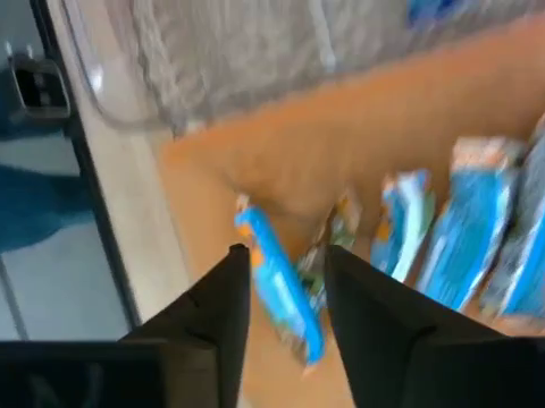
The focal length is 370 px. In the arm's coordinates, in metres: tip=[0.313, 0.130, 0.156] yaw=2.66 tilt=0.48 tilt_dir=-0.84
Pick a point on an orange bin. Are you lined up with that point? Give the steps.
Orange bin: at (237, 170)
Spot straight below the gripper: (377, 188)
Offset right in the image: about -0.104 m
Offset up in the image: about 0.008 m
Image right, in the arm's axes = (cos(yaw), sin(yaw)) = (cos(2.66), sin(2.66)) = (-0.886, 0.463)
Image up, in the arm's axes = (-sin(yaw), cos(yaw)) = (-0.463, -0.886)
Move = offset right * image right + offset up * image up = -0.104 * (-0.886, 0.463) + 0.008 * (-0.463, -0.886) = (0.088, -0.055) m
Goal = tip + move = (0.313, 0.130) + (0.088, -0.055) = (0.401, 0.075) m
Distance to move = sqrt(0.088^2 + (-0.055)^2) = 0.104 m
Lined up (within 0.02 m)? 0.104 >= 0.02, so no
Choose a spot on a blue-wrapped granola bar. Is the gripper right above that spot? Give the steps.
Blue-wrapped granola bar: at (282, 283)
Spot straight below the gripper: (377, 188)
Offset right in the image: about -0.051 m
Offset up in the image: about -0.062 m
Image right, in the arm's axes = (cos(yaw), sin(yaw)) = (cos(2.66), sin(2.66)) = (-0.886, 0.463)
Image up, in the arm's axes = (-sin(yaw), cos(yaw)) = (-0.463, -0.886)
Move = offset right * image right + offset up * image up = -0.051 * (-0.886, 0.463) + (-0.062) * (-0.463, -0.886) = (0.074, 0.031) m
Goal = tip + move = (0.313, 0.130) + (0.074, 0.031) = (0.387, 0.161) m
Distance to move = sqrt(0.074^2 + 0.031^2) = 0.080 m
Lined up (within 0.02 m)? 0.080 >= 0.02, so no
